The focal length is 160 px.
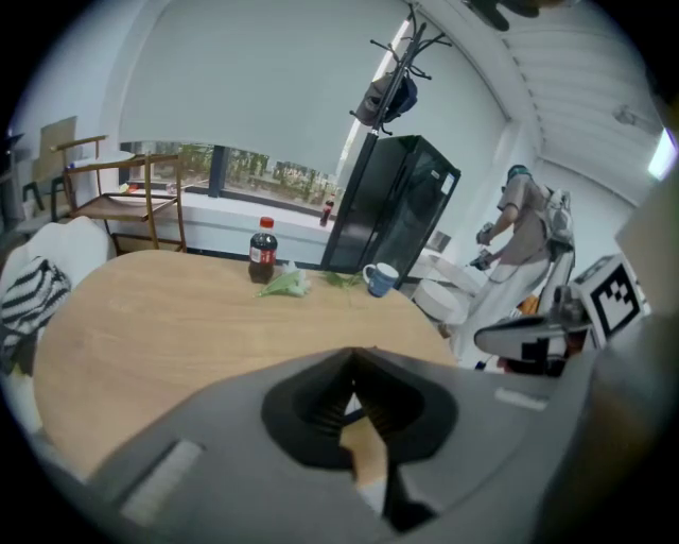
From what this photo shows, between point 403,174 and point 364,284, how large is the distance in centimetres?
48.1

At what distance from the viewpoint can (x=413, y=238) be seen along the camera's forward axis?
2.655ft

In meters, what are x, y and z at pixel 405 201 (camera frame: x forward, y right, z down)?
(0.662, 0.268, -0.296)

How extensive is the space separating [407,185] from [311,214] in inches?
31.02

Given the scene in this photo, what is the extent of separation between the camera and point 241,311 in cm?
26.9

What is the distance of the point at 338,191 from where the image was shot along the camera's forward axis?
116.5cm

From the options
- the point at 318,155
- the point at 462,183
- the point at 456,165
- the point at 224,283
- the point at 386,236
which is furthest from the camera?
the point at 462,183

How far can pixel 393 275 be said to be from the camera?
0.44 meters

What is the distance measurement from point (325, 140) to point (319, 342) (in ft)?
3.62

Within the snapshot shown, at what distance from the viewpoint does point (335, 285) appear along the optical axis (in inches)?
17.95

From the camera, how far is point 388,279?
0.43 meters

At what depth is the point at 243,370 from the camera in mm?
188

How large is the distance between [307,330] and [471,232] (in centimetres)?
218.2

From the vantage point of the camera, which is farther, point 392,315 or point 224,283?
point 392,315

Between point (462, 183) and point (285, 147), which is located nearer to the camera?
point (285, 147)

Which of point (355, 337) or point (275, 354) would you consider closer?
point (275, 354)

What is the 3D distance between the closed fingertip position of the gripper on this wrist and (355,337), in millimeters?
234

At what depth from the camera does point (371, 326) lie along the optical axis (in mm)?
366

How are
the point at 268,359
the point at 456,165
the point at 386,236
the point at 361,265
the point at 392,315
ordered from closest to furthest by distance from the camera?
1. the point at 268,359
2. the point at 392,315
3. the point at 386,236
4. the point at 361,265
5. the point at 456,165

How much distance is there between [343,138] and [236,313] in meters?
1.12

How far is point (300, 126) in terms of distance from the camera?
0.76 meters

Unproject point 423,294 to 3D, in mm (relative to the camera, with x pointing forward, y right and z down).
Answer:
(1212, 632, 224)

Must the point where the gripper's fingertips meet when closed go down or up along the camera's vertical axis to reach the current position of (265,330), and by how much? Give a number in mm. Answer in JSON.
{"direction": "down", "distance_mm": 61}

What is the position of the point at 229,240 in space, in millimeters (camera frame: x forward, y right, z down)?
(847, -712, -163)

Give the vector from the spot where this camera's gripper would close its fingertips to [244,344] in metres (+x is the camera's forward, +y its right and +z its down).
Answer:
(0.112, -0.174, 0.074)

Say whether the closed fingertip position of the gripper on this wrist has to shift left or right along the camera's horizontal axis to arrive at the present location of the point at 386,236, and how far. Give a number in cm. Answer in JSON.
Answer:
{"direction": "right", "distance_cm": 18.3}

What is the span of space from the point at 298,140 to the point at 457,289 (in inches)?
105.64
